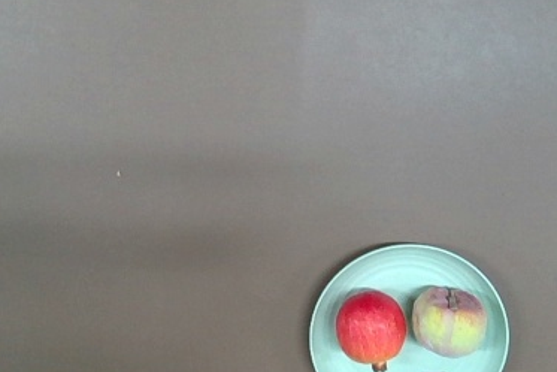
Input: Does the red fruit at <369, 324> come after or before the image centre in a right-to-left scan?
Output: Before.
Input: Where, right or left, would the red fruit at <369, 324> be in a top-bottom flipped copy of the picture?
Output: Right.
